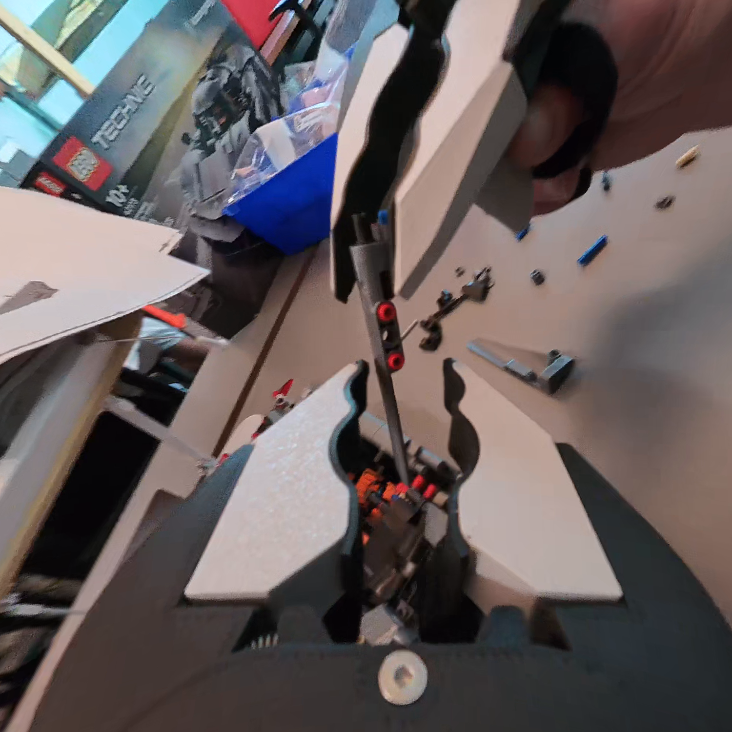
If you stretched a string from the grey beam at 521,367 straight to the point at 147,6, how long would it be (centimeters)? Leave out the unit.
743.3
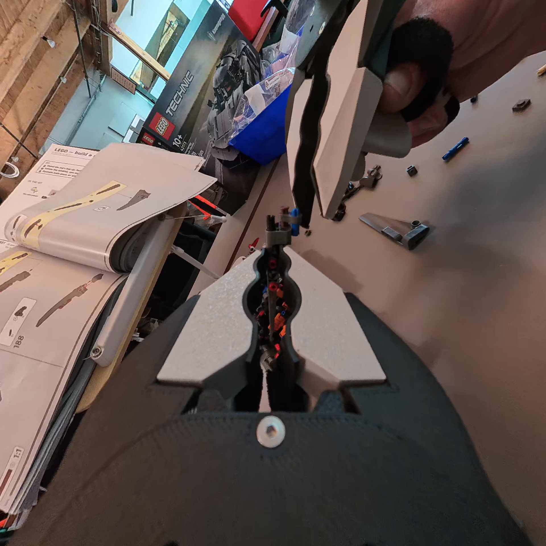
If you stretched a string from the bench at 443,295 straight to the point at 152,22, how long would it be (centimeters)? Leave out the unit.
768.5
